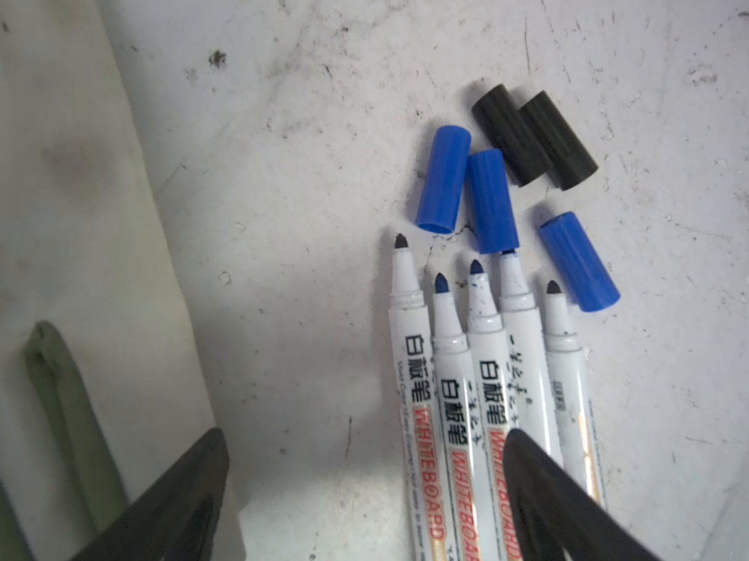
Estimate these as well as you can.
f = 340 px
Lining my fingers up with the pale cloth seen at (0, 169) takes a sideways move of 10 cm left.
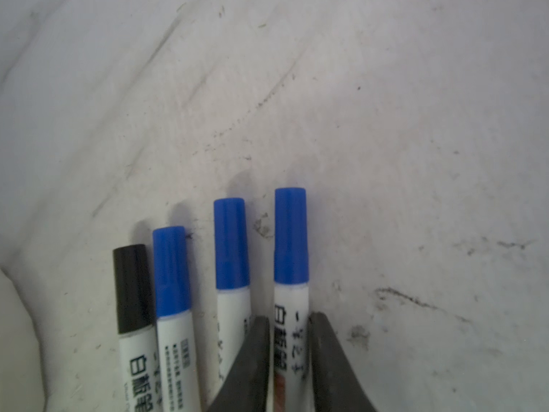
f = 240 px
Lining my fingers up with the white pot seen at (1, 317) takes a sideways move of 14 cm left.
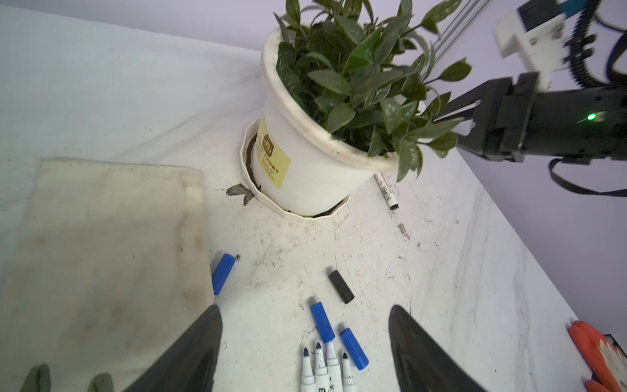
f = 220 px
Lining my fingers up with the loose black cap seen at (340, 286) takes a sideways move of 4 cm right.
